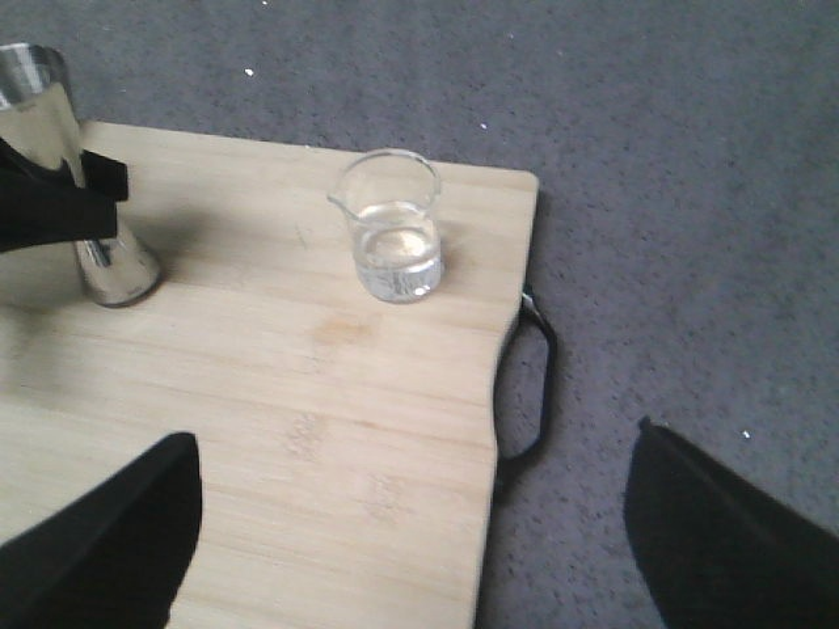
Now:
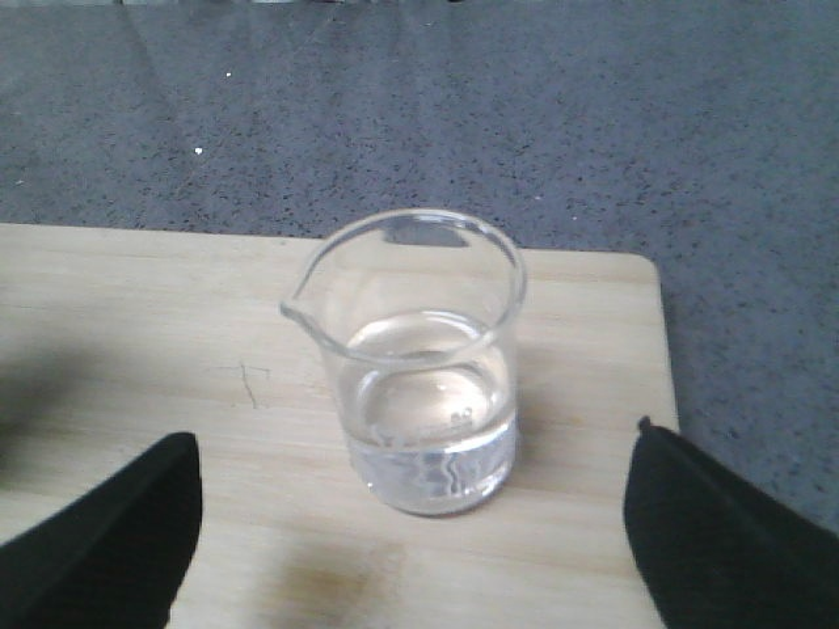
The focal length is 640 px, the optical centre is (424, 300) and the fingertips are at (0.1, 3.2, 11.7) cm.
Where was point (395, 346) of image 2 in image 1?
[381, 217]
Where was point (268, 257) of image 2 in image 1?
[306, 160]
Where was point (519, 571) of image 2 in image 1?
[435, 326]
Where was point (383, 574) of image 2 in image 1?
[371, 325]
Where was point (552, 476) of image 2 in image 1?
[457, 288]
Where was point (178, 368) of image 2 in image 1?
[260, 226]
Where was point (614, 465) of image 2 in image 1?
[488, 284]
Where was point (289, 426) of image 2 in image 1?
[324, 259]
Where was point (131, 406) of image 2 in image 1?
[238, 245]
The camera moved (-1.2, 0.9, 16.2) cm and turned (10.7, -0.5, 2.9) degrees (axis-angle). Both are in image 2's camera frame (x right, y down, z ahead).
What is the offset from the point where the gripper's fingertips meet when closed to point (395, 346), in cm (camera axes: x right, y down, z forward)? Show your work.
Match in image 1: (381, 217)
Lens distortion: small
Without the rotation = (381, 217) rotated by (-10.7, 0.5, -2.9) degrees = (386, 339)
Shift in x = 386 - 395 = -9 px, too small to triangulate
Depth ~ 15.6 cm
Right of the camera = (x - centre x) * depth / focal length = (395 - 424) * 15.6 / 640 = -0.7 cm
Down from the camera = (y - centre y) * depth / focal length = (346 - 300) * 15.6 / 640 = 1.1 cm
From the fingertips = (right, down, depth) - fingertips = (-0.7, 1.1, 15.6) - (0.1, 3.2, 11.7) = (-0.8, -2.1, 3.9) cm
Would closing now pinch that exact spot? no
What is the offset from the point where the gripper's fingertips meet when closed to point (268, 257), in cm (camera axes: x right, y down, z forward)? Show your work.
Match in image 1: (306, 160)
Lens distortion: small
Without the rotation = (306, 160) rotated by (-10.7, 0.5, -2.9) degrees = (311, 288)
Shift in x = 311 - 268 = 43 px
Pixels from centre = 311 - 424 = -113 px
Depth = (focal length * move right - pixels from centre * move ahead) / shift = (640 * (-1.2) - (-113) * 16.2) / 43 = (-768 - (-1830.6)) / 43 = 1062.6 / 43 = 24.7 cm
Right of the camera = (x - centre x) * depth / focal length = (268 - 424) * 24.7 / 640 = -6.0 cm
Down from the camera = (y - centre y) * depth / focal length = (257 - 300) * 24.7 / 640 = -1.7 cm
From the fingertips = (right, down, depth) - fingertips = (-6.0, -1.7, 24.7) - (0.1, 3.2, 11.7) = (-6.1, -4.9, 13.0) cm
Would closing now pinch that exact spot? no
